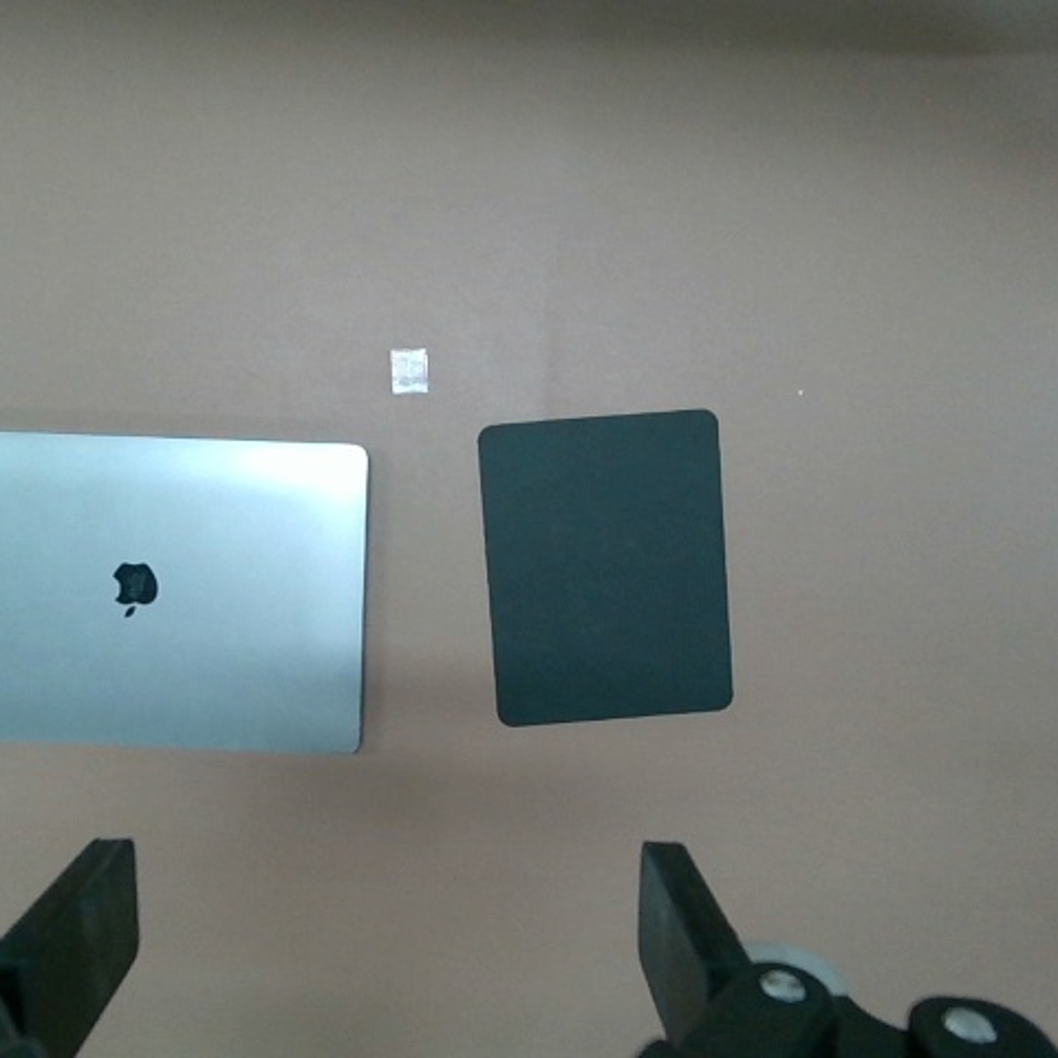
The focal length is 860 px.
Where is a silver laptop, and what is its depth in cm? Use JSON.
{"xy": [124, 589], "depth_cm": 57.5}
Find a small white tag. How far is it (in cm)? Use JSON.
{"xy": [408, 362], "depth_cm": 57.6}
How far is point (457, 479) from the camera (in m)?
0.58
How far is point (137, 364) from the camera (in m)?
0.58
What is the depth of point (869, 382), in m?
0.58
